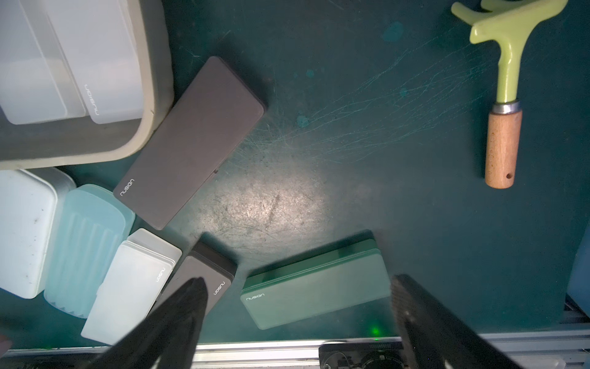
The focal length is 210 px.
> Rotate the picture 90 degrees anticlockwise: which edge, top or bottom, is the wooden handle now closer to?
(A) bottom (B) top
(B) top
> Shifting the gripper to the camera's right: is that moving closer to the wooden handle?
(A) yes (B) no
(A) yes
